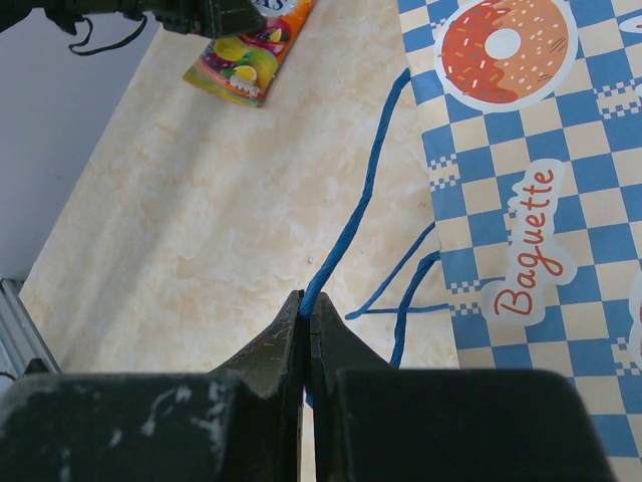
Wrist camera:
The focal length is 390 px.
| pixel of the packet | x=246, y=55 |
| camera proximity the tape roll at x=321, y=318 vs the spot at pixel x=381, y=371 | tape roll not visible |
